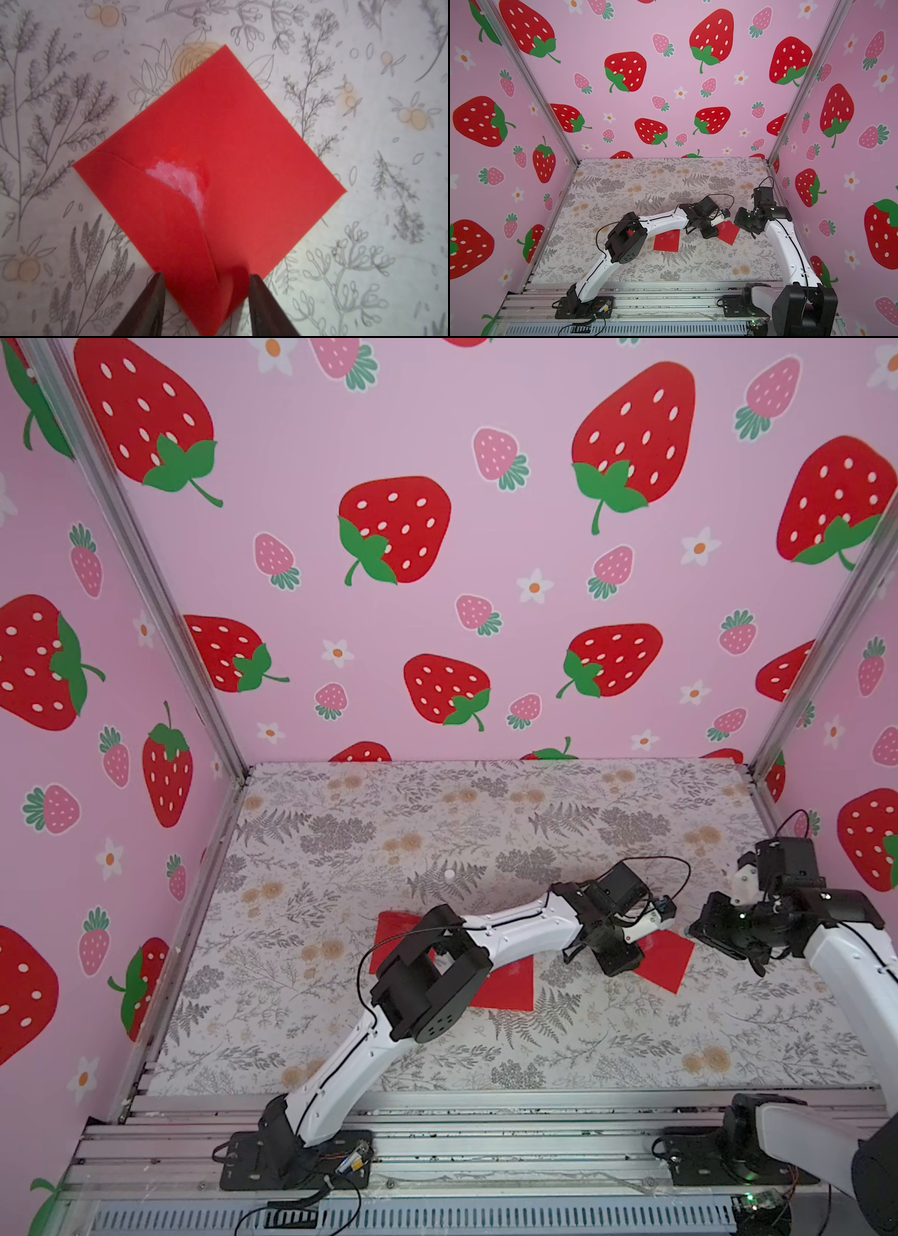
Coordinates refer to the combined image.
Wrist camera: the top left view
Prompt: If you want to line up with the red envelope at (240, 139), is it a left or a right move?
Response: Right.

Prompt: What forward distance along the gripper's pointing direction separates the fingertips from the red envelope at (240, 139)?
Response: About 1.4 inches.

